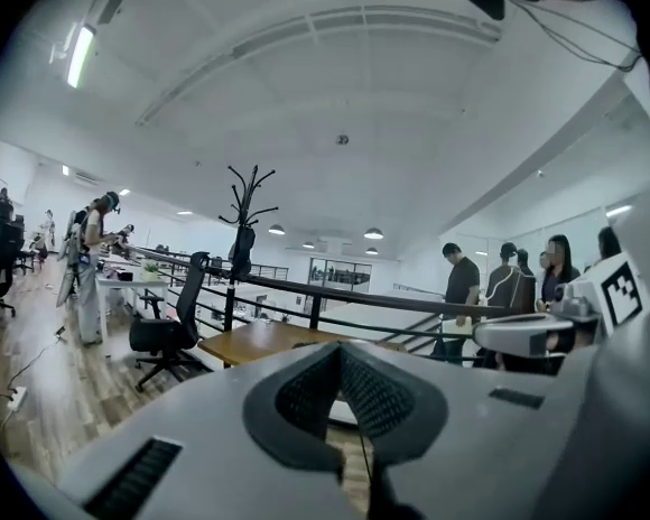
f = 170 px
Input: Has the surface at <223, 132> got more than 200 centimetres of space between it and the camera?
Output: yes
